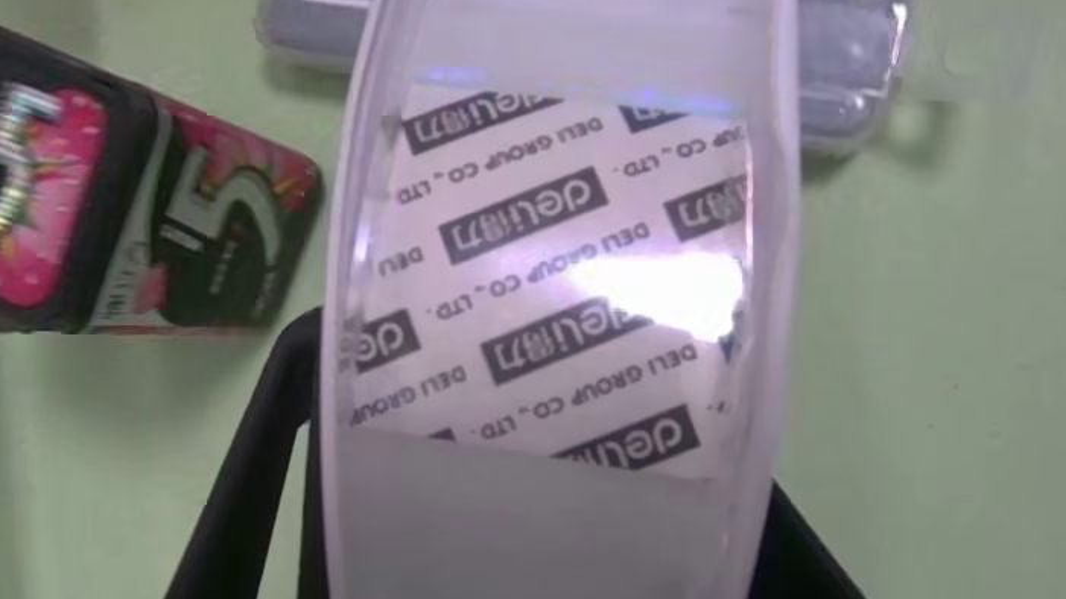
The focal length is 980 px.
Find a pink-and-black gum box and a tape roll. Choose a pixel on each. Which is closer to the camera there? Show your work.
Pink-and-black gum box: at (98, 221), depth ≈ 15.0 cm
Tape roll: at (554, 432), depth ≈ 7.7 cm
Comparison: 7.7 < 15.0
Closer: tape roll
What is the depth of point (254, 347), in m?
0.230
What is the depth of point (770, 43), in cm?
8.4
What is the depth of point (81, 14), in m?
0.243
